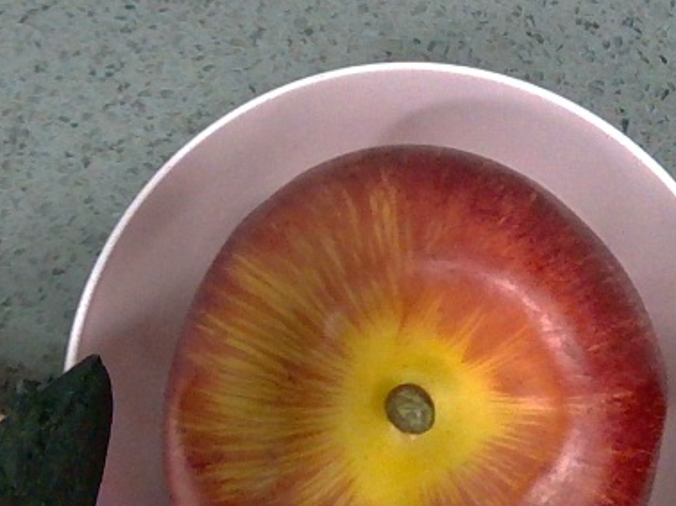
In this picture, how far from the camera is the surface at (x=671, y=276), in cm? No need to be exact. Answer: It's about 13 cm away.
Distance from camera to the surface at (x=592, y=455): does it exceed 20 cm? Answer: no
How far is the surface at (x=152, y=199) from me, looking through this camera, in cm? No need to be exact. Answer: Its depth is about 12 cm.
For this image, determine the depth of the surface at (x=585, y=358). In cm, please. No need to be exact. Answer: 9 cm from the camera.
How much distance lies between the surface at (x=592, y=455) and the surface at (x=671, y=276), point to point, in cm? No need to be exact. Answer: About 5 cm, straight-line.
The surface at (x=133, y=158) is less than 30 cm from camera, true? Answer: yes
